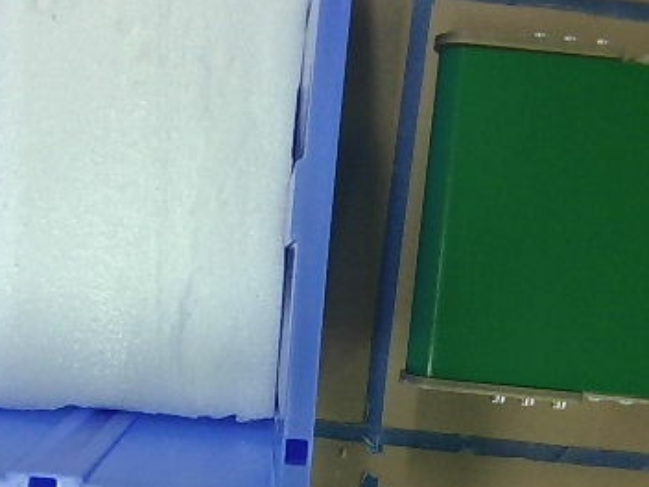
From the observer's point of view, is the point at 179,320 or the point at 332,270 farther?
the point at 332,270

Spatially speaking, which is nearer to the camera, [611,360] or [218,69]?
[611,360]

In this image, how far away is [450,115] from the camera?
38.9 centimetres

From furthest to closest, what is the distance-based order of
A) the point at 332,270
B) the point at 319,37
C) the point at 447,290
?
the point at 332,270 → the point at 447,290 → the point at 319,37

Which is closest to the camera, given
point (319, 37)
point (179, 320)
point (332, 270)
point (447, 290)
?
point (319, 37)

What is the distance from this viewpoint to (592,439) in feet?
1.522

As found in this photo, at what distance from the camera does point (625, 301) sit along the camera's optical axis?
394 millimetres

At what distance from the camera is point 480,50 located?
1.275ft

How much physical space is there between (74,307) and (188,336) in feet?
0.191

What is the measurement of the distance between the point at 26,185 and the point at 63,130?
3.2cm

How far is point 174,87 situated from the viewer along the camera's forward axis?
0.421m

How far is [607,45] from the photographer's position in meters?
0.465

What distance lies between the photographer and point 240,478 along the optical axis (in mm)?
341

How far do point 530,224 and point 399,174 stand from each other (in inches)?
3.52

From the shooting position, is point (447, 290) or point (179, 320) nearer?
point (447, 290)

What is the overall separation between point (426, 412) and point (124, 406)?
161mm

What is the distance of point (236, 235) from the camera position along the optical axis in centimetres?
42.0

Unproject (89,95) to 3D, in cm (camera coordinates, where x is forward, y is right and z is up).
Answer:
(41.8, -11.4, 7.2)

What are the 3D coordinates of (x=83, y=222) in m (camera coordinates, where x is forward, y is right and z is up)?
(0.415, -0.118, 0.010)

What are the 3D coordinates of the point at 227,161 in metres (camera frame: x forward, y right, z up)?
(0.421, -0.048, 0.040)

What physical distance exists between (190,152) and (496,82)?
147 mm

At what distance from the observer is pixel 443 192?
38.9cm

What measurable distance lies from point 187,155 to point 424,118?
128 millimetres
